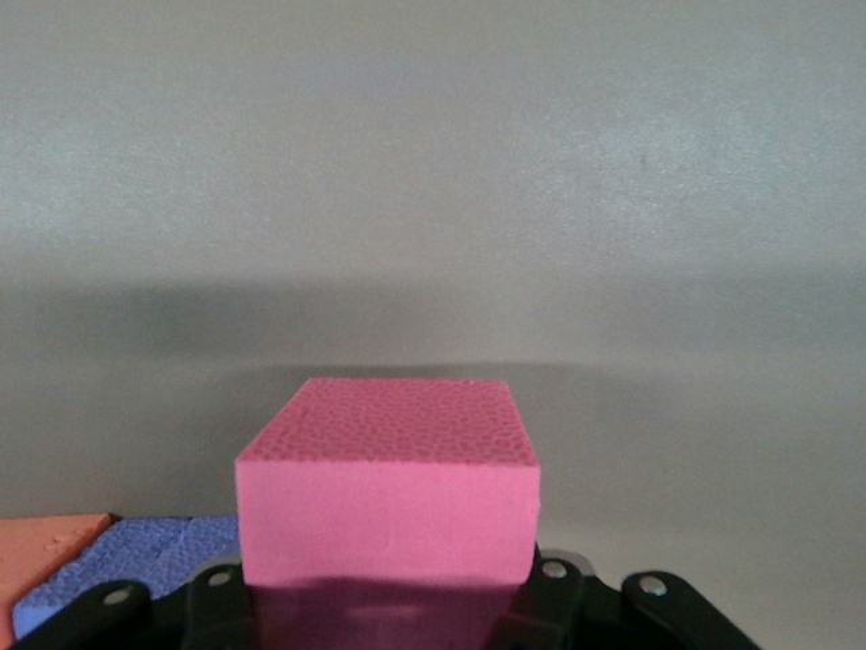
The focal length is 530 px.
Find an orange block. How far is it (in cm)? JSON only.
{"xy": [37, 547], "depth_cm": 20.7}
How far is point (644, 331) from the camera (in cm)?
20.8
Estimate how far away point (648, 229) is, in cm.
20.2
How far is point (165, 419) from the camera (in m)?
0.22
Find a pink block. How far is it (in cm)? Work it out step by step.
Location: (383, 486)
Opposite edges: (240, 513), (537, 513)
Size in the image = 537 - 240 = 297 px
Actual size ≈ 6.0 cm
Depth = focal length · actual size / size in the image = 530 · 6.0 / 297 = 10.7 cm
